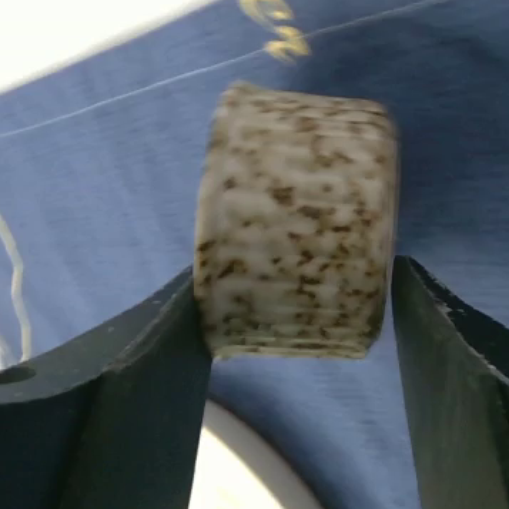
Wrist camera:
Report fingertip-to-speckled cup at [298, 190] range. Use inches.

1.3 inches, roughly.

